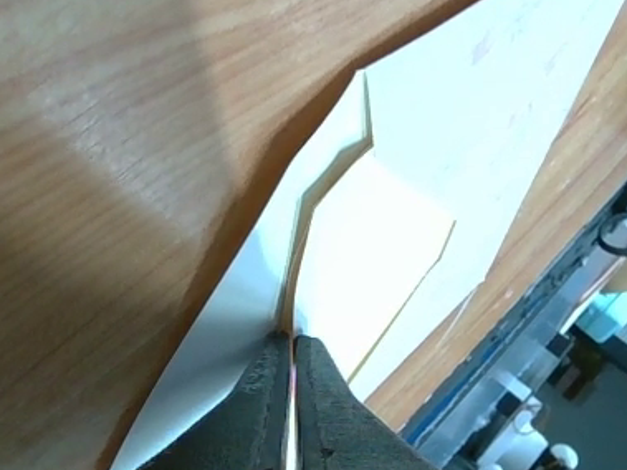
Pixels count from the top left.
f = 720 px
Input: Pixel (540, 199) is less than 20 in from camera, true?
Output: yes
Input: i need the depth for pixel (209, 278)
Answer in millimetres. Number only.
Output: 110
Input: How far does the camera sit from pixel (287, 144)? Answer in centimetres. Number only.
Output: 10.3
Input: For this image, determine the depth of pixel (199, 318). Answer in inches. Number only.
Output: 4.5
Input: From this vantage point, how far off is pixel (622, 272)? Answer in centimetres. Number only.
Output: 102.1
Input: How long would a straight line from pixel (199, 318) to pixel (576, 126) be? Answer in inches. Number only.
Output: 6.9
